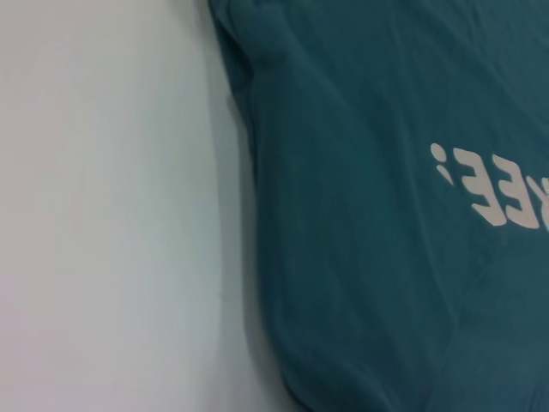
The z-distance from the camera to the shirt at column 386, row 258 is 25.3 cm.
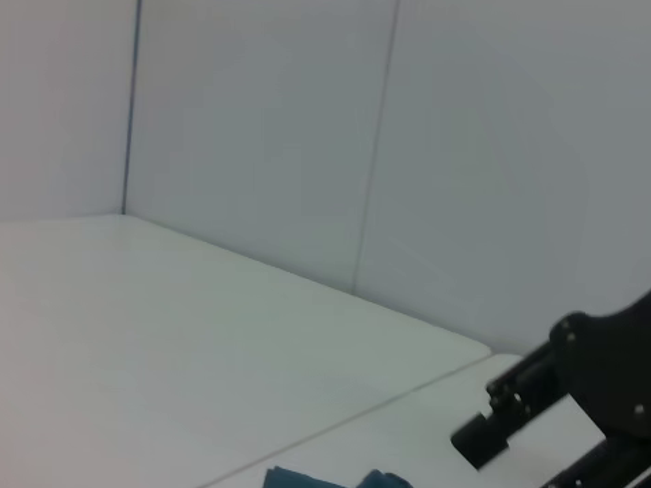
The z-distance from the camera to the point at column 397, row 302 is 97.6 cm.
